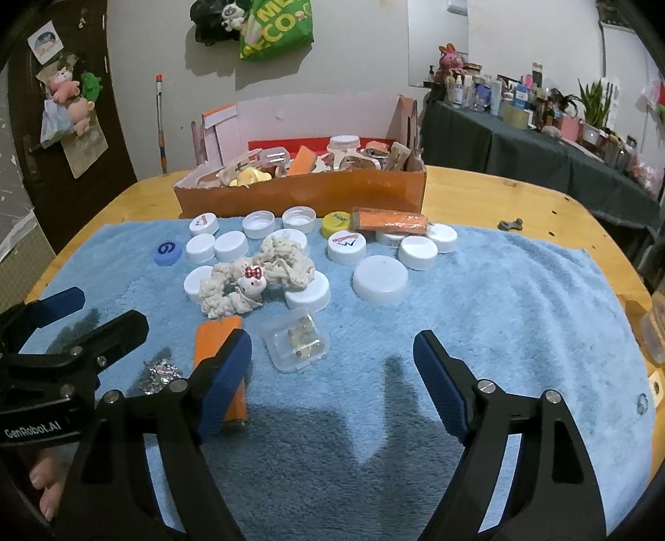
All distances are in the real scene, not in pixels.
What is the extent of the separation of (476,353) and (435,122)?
1054 millimetres

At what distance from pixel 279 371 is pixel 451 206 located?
261 mm

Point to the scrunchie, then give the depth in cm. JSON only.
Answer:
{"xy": [258, 275], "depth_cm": 15.2}

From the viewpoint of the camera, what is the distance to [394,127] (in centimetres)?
36.0

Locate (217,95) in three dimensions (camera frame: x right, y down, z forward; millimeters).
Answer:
(-577, -875, 1016)

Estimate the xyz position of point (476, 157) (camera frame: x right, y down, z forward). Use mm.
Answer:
(396, -291, 572)

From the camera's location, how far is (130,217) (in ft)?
1.048

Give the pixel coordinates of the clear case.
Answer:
(297,341)

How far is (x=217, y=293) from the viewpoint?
0.162m

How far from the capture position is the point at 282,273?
0.156m

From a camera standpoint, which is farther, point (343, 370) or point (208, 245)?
point (208, 245)

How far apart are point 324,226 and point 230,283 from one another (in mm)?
96

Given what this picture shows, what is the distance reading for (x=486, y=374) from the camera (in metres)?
0.123

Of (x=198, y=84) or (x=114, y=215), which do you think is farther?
(x=198, y=84)

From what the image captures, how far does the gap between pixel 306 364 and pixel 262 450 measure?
0.177ft

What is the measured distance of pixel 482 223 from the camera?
0.251 metres

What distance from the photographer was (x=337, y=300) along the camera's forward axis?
17.5 cm

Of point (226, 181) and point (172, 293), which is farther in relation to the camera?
point (226, 181)

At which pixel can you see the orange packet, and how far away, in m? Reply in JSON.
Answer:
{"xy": [389, 221], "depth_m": 0.205}

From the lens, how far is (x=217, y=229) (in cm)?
24.3
